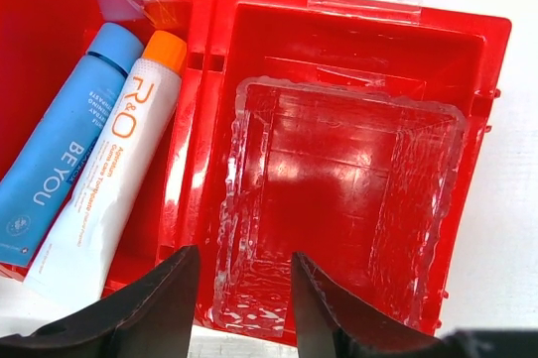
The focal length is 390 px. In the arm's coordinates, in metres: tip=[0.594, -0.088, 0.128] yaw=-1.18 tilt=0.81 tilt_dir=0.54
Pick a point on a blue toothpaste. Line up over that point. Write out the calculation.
Blue toothpaste: at (7, 231)
Where the gripper would land: (274, 227)
Error right in the image ≈ -0.141 m
Error up in the image ≈ 0.000 m
Image right, in the arm's axes = (cos(yaw), sin(yaw)) = (cos(-1.18), sin(-1.18)) = (0.381, -0.925)
Image up, in the arm's axes = (-sin(yaw), cos(yaw)) = (0.925, 0.381)
Move = error right × image right + error up × image up = -0.141 × (0.381, -0.925) + 0.000 × (0.925, 0.381) = (-0.054, 0.130) m
Goal = tip + move = (0.594, -0.088) + (-0.054, 0.130) = (0.540, 0.042) m
Distance to move = √((-0.054)² + 0.130²) = 0.141 m
Lined up already (within 0.02 m)? 0.141 ≥ 0.02, so no
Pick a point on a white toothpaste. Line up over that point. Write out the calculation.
White toothpaste: at (71, 264)
Where the gripper would land: (274, 227)
Error right in the image ≈ -0.112 m
Error up in the image ≈ -0.020 m
Image right, in the arm's axes = (cos(yaw), sin(yaw)) = (cos(-1.18), sin(-1.18)) = (0.381, -0.925)
Image up, in the arm's axes = (-sin(yaw), cos(yaw)) = (0.925, 0.381)
Move = error right × image right + error up × image up = -0.112 × (0.381, -0.925) + (-0.020) × (0.925, 0.381) = (-0.061, 0.096) m
Goal = tip + move = (0.594, -0.088) + (-0.061, 0.096) = (0.533, 0.008) m
Distance to move = √((-0.061)² + 0.096²) = 0.114 m
Lined up already (within 0.02 m)? 0.114 ≥ 0.02, so no
